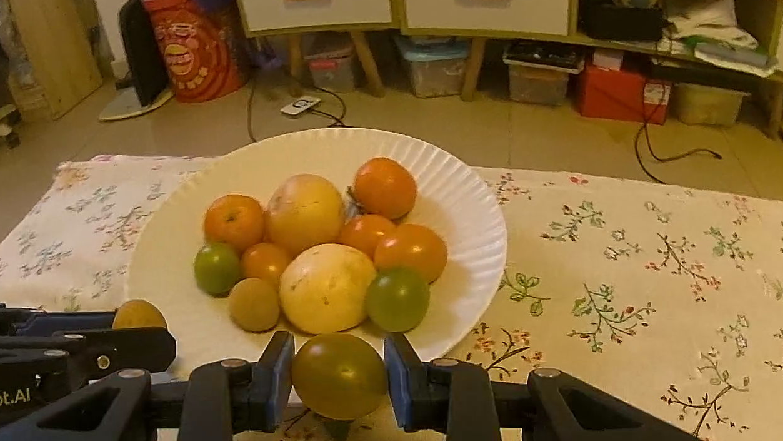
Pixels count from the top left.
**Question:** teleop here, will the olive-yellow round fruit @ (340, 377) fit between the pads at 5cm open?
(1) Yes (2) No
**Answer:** 1

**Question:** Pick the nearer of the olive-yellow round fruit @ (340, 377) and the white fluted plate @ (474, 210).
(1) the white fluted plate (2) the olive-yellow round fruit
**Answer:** 2

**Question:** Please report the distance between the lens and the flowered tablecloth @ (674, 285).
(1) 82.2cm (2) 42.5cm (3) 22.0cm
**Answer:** 3

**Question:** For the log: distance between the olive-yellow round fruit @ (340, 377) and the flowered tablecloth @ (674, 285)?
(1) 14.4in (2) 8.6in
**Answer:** 2

